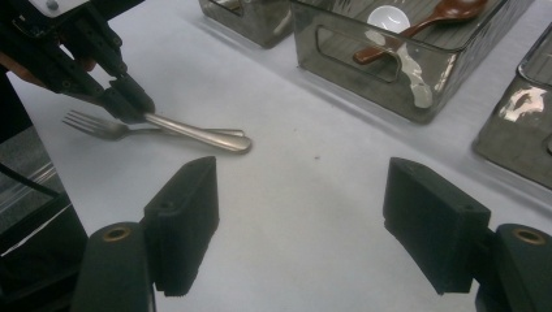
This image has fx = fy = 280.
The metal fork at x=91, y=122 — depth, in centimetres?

31.8 centimeters.

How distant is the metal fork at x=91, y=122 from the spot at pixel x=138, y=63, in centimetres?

10.3 centimeters.

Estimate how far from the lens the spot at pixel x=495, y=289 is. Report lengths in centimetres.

6.1 centimeters.

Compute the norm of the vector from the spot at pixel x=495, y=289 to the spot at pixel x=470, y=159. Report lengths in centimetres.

19.2 centimeters.

